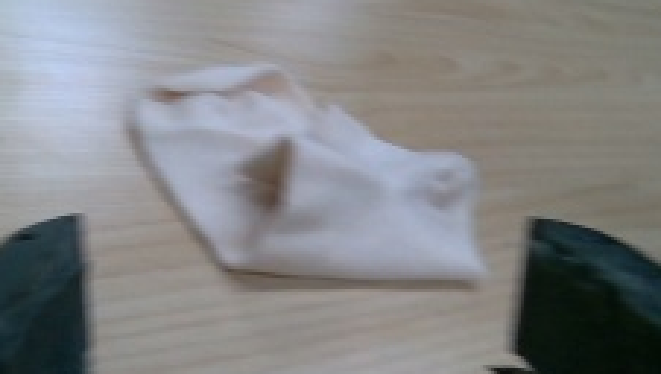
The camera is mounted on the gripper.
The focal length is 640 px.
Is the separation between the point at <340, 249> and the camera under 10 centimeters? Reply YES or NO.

NO

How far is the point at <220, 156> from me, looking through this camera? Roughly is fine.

21 centimeters

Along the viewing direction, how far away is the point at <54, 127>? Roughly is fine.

19 centimeters

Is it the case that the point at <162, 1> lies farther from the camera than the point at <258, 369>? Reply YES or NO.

YES

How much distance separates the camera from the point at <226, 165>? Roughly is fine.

21 centimeters

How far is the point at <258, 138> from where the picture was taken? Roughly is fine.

22 centimeters

